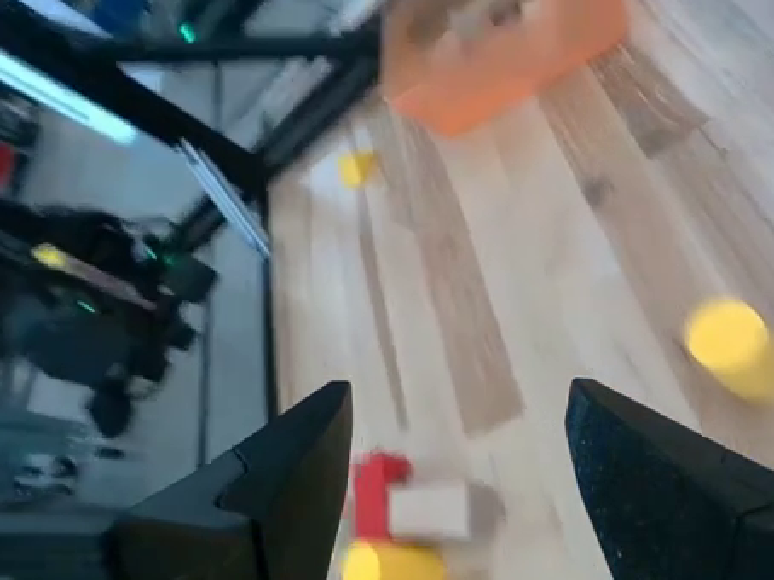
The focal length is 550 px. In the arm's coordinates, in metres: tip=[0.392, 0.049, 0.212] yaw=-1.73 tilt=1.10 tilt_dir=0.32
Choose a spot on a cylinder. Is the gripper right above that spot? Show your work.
Cylinder: pixel (735, 348)
Going straight down, the gripper lands at: (755, 544)
Error right in the picture ≈ 0.027 m, ignoring height (the point only appears left of the landing spot because of the viewpoint)
Error up in the picture ≈ 0.063 m
Picture right, in the arm's axes = (cos(yaw), sin(yaw)) = (cos(-1.73), sin(-1.73)) = (-0.159, -0.987)
Picture up, in the arm's axes = (-sin(yaw), cos(yaw)) = (0.987, -0.159)
Move = error right · picture right + error up · picture up = 0.027 · (-0.159, -0.987) + 0.063 · (0.987, -0.159) = (0.058, -0.037) m
Goal = tip + move = (0.392, 0.049) + (0.058, -0.037) = (0.450, 0.012) m
Length of the move = √(0.058² + (-0.037)²) = 0.069 m
Lined up (within 0.02 m)? 0.069 ≥ 0.02, so no
